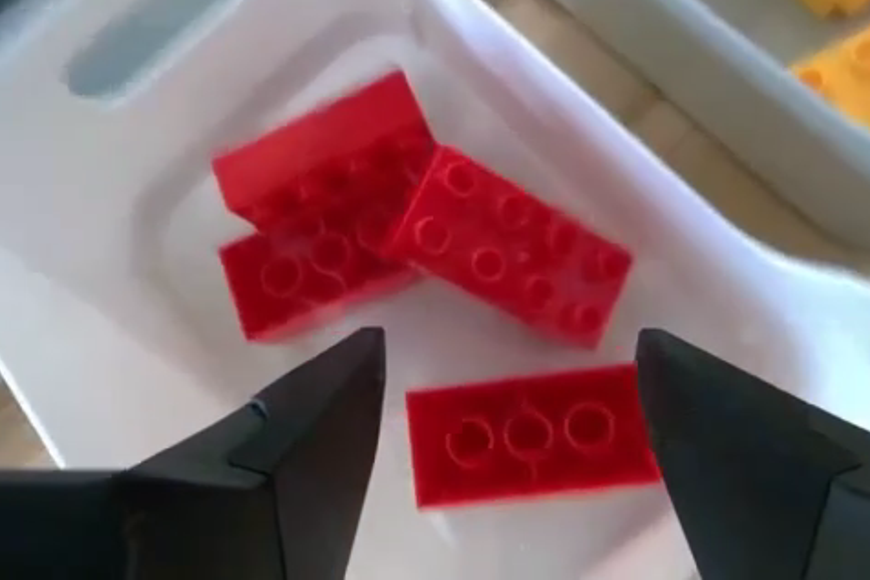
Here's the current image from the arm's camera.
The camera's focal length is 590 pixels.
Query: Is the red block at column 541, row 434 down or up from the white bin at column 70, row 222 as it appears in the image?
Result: down
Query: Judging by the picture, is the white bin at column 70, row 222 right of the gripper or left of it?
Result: left
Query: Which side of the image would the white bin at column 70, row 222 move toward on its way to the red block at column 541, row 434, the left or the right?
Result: right
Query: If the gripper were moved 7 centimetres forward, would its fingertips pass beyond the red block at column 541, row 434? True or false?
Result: true
